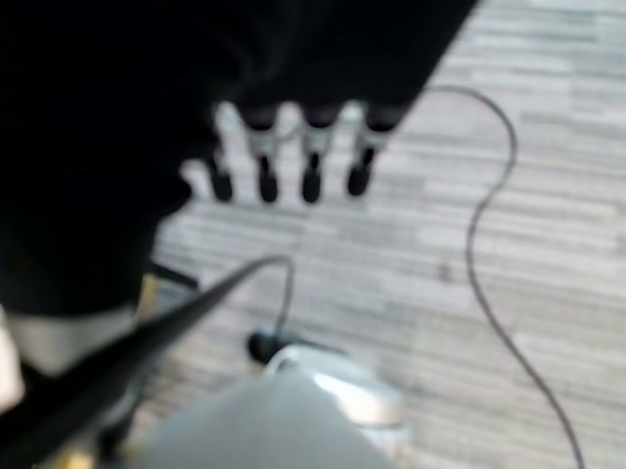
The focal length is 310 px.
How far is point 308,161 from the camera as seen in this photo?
0.501ft

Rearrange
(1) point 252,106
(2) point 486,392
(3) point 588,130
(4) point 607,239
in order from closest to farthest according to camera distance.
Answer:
(1) point 252,106 → (2) point 486,392 → (4) point 607,239 → (3) point 588,130

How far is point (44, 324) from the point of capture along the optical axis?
111 mm

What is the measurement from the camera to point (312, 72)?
0.083 meters

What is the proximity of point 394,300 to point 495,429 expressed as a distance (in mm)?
265

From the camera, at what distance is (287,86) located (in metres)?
0.087

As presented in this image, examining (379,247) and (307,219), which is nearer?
(379,247)

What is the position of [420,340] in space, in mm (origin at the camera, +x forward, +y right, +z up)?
(587, 231, -174)

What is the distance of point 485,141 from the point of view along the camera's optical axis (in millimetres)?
709

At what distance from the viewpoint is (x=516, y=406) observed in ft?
1.736

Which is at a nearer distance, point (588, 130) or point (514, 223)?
point (514, 223)

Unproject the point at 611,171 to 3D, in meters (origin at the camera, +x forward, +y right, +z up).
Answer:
(0.640, 0.655, 0.162)

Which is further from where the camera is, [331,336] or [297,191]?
[297,191]

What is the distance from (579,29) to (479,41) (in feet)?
0.815

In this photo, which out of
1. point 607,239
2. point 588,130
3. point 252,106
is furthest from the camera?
point 588,130

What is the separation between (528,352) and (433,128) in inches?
20.39

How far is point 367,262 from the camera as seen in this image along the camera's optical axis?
655mm

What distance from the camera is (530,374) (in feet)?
1.781

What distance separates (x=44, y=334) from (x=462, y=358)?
0.622m

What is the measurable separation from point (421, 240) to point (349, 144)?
0.979ft

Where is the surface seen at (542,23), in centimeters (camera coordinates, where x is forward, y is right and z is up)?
(79.8, 63.8, 58.9)

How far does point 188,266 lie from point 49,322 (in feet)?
2.095

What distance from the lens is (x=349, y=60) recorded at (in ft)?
0.260
